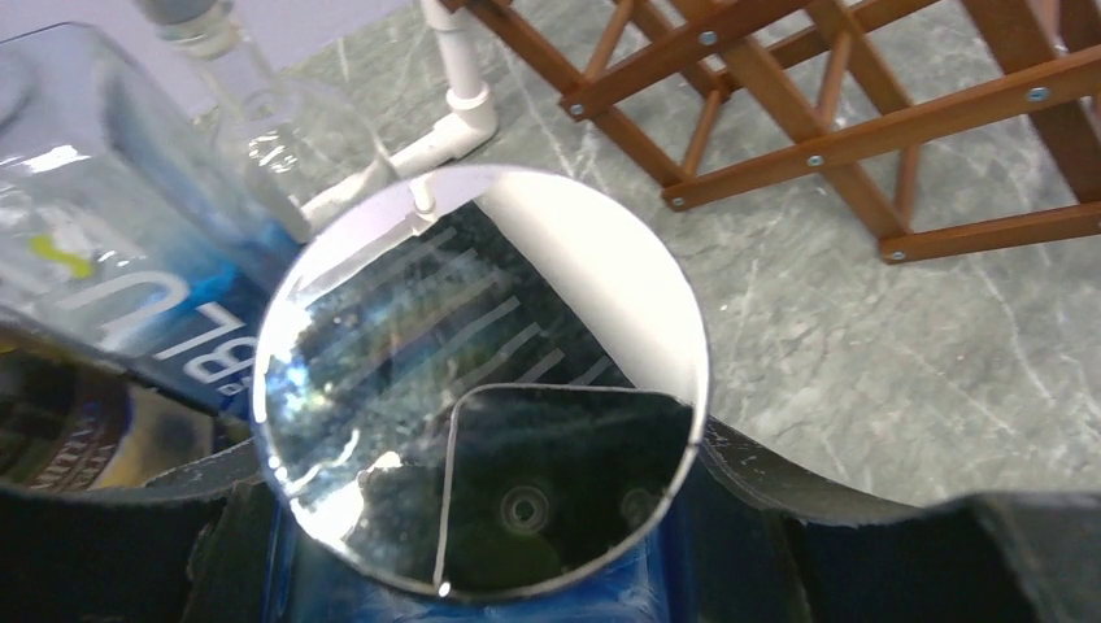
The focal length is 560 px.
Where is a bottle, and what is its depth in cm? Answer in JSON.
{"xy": [147, 253], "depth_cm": 15.5}
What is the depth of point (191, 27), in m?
0.227
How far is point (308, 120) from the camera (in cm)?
30.1
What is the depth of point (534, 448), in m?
0.076
